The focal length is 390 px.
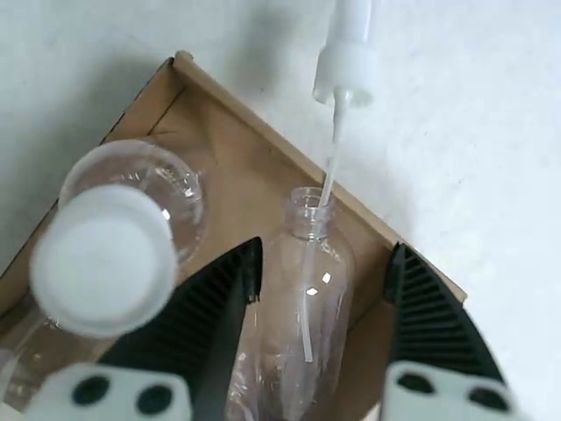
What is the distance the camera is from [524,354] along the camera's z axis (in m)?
0.247

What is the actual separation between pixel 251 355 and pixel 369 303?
0.079 m

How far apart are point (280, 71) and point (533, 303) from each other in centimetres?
20.5

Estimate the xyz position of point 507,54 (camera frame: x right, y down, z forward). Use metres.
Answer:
(0.123, -0.087, 0.221)

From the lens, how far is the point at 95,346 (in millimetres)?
200

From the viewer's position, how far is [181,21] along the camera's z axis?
19.7 cm

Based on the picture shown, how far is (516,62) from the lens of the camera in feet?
0.728

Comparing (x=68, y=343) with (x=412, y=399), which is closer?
(x=412, y=399)

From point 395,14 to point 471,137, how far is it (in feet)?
0.259

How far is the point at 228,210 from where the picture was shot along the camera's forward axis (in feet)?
0.708

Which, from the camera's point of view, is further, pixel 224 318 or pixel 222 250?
pixel 222 250

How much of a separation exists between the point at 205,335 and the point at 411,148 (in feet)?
0.547

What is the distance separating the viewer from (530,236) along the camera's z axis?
0.237 meters

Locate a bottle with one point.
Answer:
(297, 333)

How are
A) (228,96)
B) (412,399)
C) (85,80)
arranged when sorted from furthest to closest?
1. (85,80)
2. (228,96)
3. (412,399)

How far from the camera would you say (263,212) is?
0.219 meters

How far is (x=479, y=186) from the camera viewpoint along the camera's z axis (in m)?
0.228

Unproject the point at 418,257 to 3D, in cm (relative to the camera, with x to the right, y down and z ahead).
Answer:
(4.1, 1.5, 12.4)
